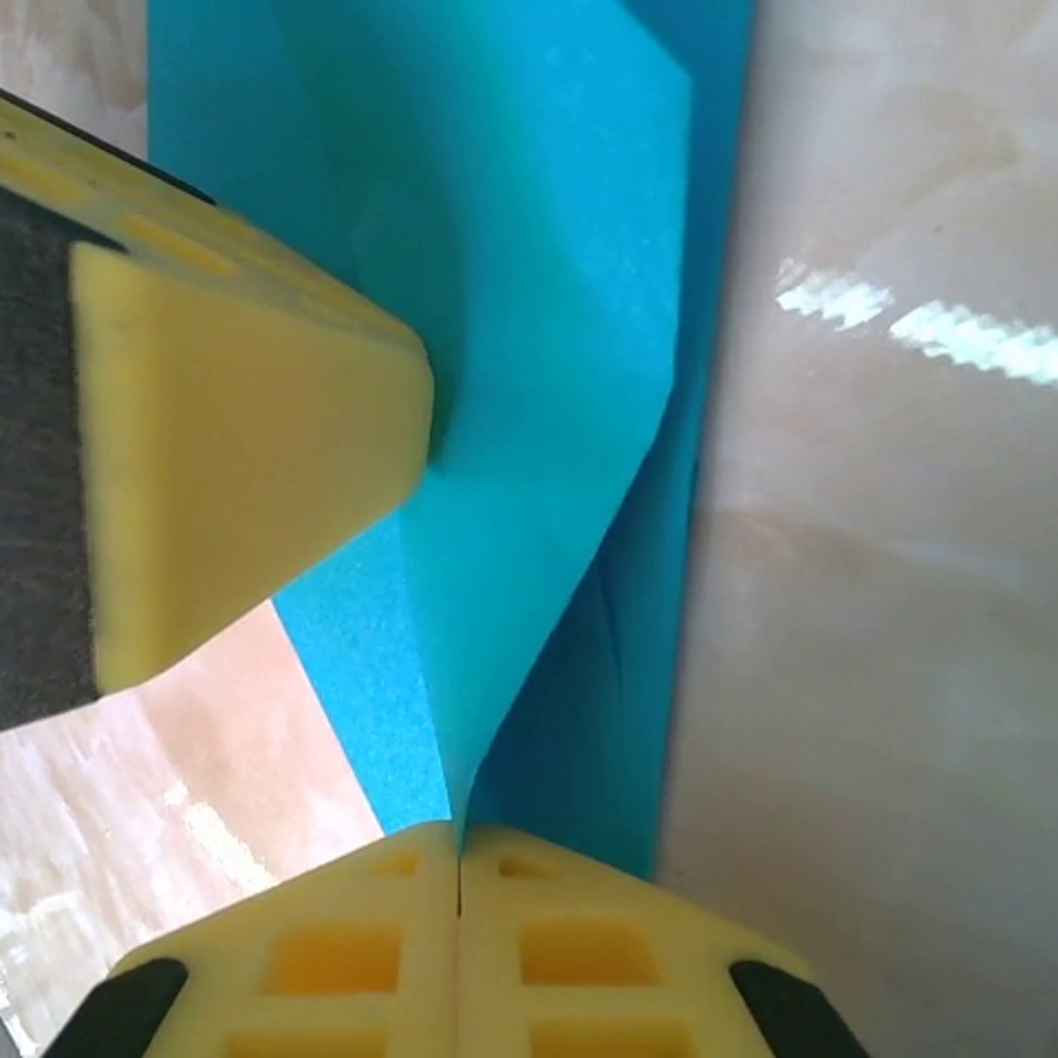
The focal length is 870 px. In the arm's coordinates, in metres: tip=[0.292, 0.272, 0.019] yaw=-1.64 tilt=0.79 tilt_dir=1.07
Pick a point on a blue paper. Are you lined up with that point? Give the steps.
Blue paper: at (474, 159)
Going straight down, the gripper lands at: (508, 840)
Offset right in the picture ≈ 0.000 m
Offset up in the picture ≈ 0.073 m
Picture right, in the arm's axes = (cos(yaw), sin(yaw)) = (cos(-1.64), sin(-1.64)) = (-0.069, -0.998)
Picture up, in the arm's axes = (-sin(yaw), cos(yaw)) = (0.998, -0.069)
Move = offset right · picture right + offset up · picture up = 0.000 · (-0.069, -0.998) + 0.073 · (0.998, -0.069) = (0.073, -0.005) m
Target = tip + move = (0.292, 0.272) + (0.073, -0.005) = (0.365, 0.267) m
Length of the move = √(0.073² + (-0.005)²) = 0.073 m
Lined up (within 0.02 m)? 0.073 ≥ 0.02, so no
